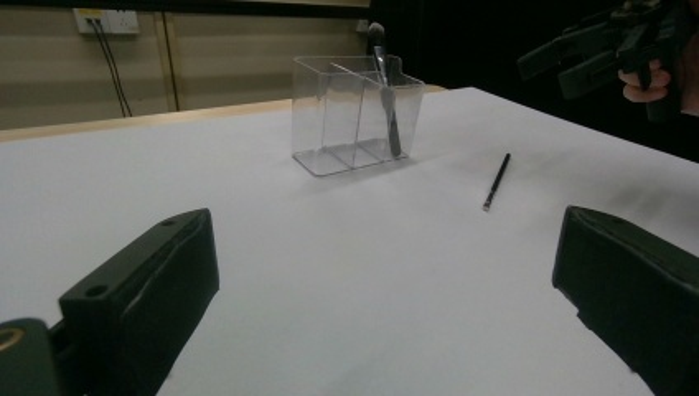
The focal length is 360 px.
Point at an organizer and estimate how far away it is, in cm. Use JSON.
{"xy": [355, 113], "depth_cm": 33.5}
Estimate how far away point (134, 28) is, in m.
1.247
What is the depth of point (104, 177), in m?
0.315
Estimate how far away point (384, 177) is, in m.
0.369
